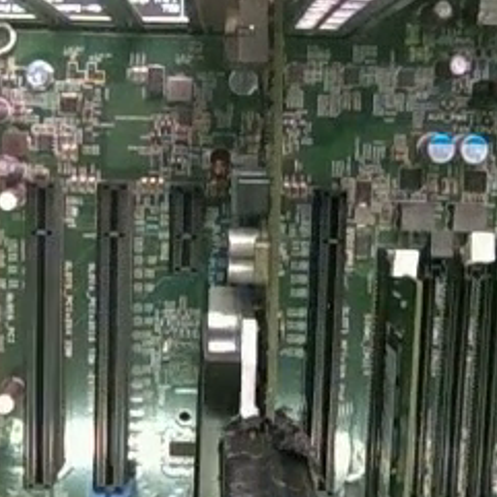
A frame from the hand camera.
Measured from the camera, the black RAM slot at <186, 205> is 26.5 cm away.
